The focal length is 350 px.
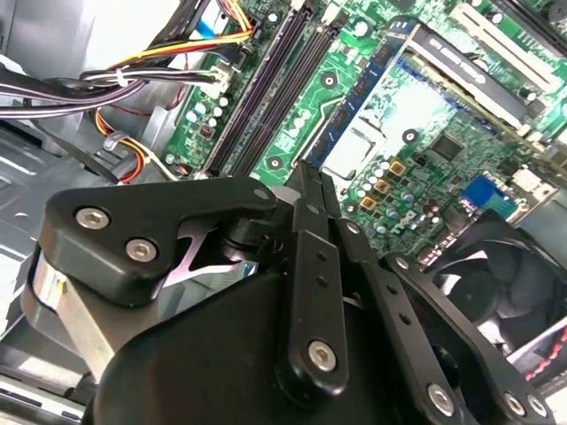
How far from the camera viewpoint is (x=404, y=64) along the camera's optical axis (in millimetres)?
242

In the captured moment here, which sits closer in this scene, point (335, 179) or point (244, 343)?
point (244, 343)

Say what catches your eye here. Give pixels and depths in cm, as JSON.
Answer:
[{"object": "black fan", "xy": [496, 266], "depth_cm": 21.7}]

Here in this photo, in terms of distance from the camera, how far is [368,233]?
1.013ft

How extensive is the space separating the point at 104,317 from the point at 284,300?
3.7 centimetres

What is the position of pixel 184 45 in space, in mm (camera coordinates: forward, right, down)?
(198, -56, -93)

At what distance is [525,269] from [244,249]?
17.5cm

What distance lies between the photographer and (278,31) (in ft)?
0.759

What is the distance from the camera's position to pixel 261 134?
267mm

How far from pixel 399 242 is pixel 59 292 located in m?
0.284

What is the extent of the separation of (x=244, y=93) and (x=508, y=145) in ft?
0.670

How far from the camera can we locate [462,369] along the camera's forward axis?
3.68 inches

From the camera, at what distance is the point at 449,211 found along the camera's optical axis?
0.293 m

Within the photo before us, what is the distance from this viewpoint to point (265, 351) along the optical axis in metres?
0.069

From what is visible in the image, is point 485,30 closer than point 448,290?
Yes

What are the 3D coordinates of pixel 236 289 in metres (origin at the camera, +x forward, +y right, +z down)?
(0.080, -0.011, 0.018)

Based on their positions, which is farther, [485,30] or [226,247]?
[485,30]

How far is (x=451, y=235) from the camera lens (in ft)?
0.983
